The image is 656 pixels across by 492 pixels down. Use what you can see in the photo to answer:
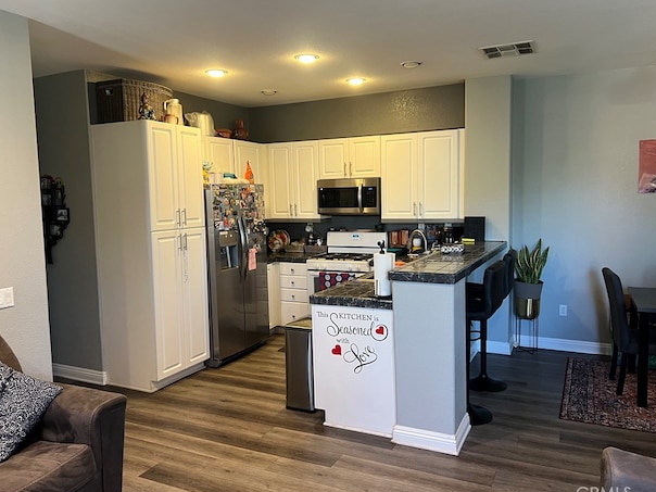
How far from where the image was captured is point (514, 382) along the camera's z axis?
13.7 ft

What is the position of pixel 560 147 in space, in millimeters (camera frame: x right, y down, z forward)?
(2203, -936, 4846)

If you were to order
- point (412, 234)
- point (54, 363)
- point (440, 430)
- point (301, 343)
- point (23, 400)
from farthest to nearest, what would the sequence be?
1. point (412, 234)
2. point (54, 363)
3. point (301, 343)
4. point (440, 430)
5. point (23, 400)

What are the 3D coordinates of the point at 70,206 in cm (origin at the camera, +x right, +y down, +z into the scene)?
(-216, -33, 424)

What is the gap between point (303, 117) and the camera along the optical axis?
582cm

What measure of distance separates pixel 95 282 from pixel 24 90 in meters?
1.78

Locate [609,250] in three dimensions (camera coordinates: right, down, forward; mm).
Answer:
(2618, 40, 4773)

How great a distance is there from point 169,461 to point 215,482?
1.35ft

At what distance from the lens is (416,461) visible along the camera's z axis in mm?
2981

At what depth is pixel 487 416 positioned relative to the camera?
11.5 ft

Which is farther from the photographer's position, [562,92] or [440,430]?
[562,92]

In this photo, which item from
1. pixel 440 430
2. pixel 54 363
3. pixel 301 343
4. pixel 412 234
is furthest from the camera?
pixel 412 234

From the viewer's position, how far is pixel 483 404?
3.74 m

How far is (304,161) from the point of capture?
18.8 ft

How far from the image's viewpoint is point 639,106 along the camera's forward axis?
14.9 feet

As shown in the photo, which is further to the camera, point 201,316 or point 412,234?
point 412,234

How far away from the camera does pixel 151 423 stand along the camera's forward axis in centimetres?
357

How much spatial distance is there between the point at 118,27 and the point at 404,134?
2928 mm

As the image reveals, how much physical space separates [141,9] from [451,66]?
255 cm

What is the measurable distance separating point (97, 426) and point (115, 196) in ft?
7.30

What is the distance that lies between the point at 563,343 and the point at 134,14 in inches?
181

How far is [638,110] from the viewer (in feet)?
14.9

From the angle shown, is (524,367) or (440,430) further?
(524,367)
